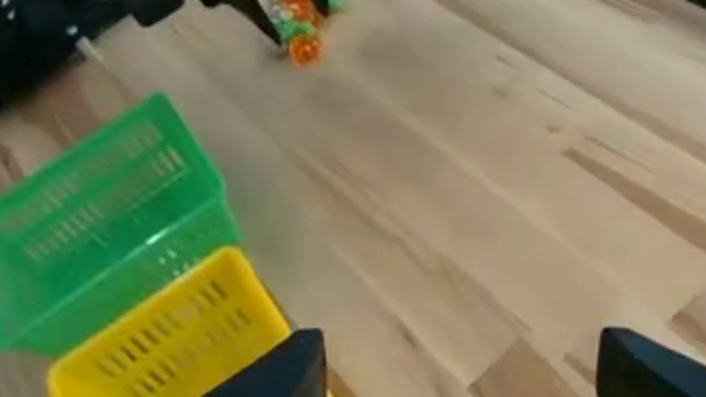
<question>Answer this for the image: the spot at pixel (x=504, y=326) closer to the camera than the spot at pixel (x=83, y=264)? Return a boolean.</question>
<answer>true</answer>
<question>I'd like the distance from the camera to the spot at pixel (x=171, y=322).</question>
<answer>Maybe 371 mm.</answer>
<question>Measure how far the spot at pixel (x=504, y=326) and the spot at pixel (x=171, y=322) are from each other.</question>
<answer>Looks like 173 mm.</answer>
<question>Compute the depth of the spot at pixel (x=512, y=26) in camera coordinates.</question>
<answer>Somewhere near 477 mm.</answer>
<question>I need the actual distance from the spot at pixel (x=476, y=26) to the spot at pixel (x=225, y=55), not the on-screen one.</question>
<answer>They're about 198 mm apart.</answer>
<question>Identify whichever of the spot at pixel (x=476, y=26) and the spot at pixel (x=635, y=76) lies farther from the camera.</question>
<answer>The spot at pixel (x=476, y=26).</answer>
